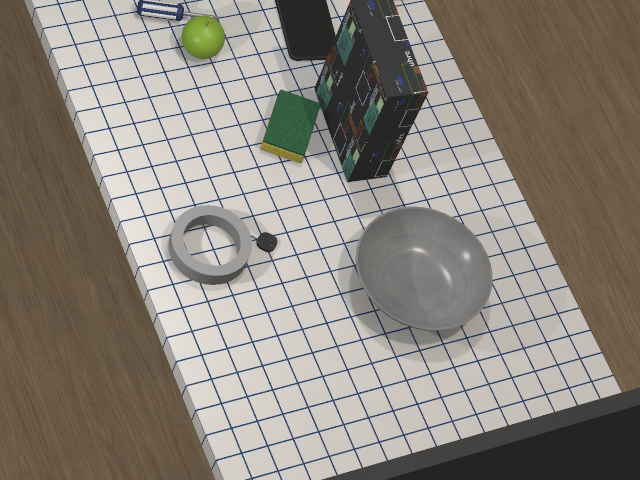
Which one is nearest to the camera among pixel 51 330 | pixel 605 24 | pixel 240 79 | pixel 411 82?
pixel 411 82

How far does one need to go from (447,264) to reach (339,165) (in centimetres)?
20.4

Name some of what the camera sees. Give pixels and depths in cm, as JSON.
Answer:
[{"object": "sponge", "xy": [290, 126], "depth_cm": 267.9}]

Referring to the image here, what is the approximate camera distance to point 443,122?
109.35 inches

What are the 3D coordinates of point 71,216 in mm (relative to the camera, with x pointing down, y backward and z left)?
(-40, -3335, 420)

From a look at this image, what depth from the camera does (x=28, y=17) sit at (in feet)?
11.571

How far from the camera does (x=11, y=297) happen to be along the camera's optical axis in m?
3.228

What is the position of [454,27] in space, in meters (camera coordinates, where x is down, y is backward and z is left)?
(-0.405, -3.754, -0.256)

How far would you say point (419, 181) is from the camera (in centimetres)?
271.5

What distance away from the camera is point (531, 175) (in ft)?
11.862

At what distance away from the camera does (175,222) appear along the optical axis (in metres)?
2.557

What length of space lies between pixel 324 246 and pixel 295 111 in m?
0.202

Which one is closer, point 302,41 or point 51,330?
point 302,41

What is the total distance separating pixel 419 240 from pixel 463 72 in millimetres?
1109

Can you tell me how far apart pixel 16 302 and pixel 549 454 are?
1228 millimetres

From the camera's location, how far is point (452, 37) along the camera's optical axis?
3740 millimetres

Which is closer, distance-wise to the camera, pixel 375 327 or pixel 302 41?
pixel 375 327

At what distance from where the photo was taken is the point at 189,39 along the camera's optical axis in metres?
2.695
